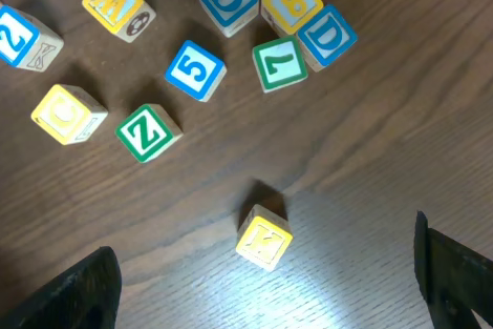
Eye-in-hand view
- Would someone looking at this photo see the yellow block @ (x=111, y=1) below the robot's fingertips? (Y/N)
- N.
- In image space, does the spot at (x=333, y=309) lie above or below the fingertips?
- Below.
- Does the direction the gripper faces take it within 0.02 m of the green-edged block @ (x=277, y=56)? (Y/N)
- N.
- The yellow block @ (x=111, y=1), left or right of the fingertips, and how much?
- Left: 0.095 m.
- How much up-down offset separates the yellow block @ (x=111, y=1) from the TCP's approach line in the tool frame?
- Up: 0.064 m.
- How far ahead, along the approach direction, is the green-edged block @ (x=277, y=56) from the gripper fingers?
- Roughly 0.158 m.
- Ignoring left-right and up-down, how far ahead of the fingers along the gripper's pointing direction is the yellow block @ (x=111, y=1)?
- Roughly 0.165 m.
